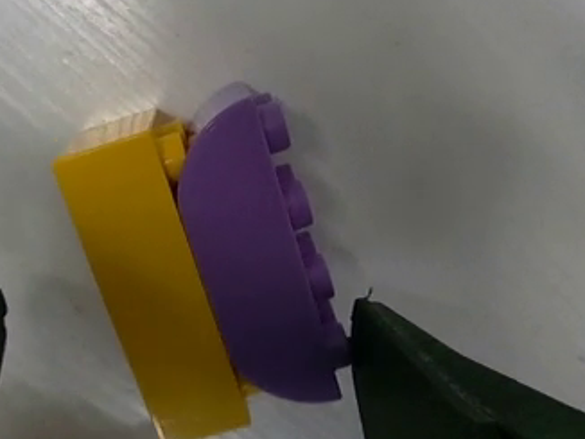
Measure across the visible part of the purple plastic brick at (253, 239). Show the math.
True size ≈ 6.6 cm
Opposite edges: (211, 96), (301, 400)
Size in the image = √((301 − 211)² + (400 − 96)²) = 317 px
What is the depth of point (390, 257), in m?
0.166
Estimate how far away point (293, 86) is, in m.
0.154
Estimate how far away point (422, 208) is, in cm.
16.2
